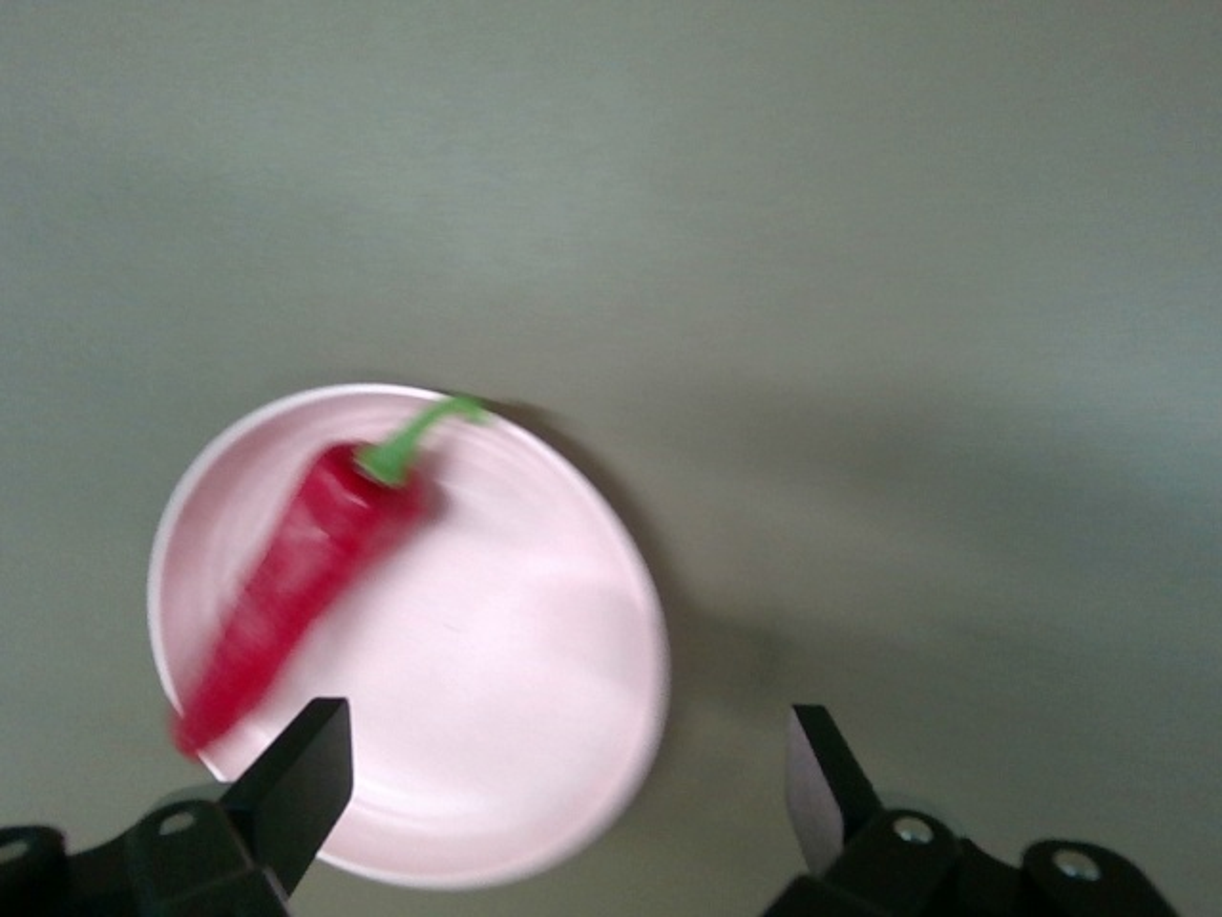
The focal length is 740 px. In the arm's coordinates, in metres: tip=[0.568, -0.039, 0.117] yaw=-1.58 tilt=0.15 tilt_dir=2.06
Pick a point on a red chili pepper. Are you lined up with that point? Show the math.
Red chili pepper: at (358, 497)
Going straight down, the gripper lands at: (625, 597)
Offset right in the image ≈ -0.090 m
Offset up in the image ≈ 0.038 m
Image right, in the arm's axes = (cos(yaw), sin(yaw)) = (cos(-1.58), sin(-1.58)) = (-0.009, -1.000)
Image up, in the arm's axes = (-sin(yaw), cos(yaw)) = (1.000, -0.009)
Move = offset right × image right + offset up × image up = -0.090 × (-0.009, -1.000) + 0.038 × (1.000, -0.009) = (0.039, 0.090) m
Goal = tip + move = (0.568, -0.039) + (0.039, 0.090) = (0.607, 0.051) m
Distance to move = √(0.039² + 0.090²) = 0.098 m
Lined up (within 0.02 m)? 0.098 ≥ 0.02, so no
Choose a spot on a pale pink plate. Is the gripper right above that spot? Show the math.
Pale pink plate: at (493, 658)
Going straight down, the gripper lands at: (625, 597)
Offset right in the image ≈ -0.055 m
Offset up in the image ≈ -0.032 m
Image right, in the arm's axes = (cos(yaw), sin(yaw)) = (cos(-1.58), sin(-1.58)) = (-0.009, -1.000)
Image up, in the arm's axes = (-sin(yaw), cos(yaw)) = (1.000, -0.009)
Move = offset right × image right + offset up × image up = -0.055 × (-0.009, -1.000) + (-0.032) × (1.000, -0.009) = (-0.032, 0.055) m
Goal = tip + move = (0.568, -0.039) + (-0.032, 0.055) = (0.536, 0.016) m
Distance to move = √((-0.032)² + 0.055²) = 0.064 m
Lined up (within 0.02 m)? 0.064 ≥ 0.02, so no
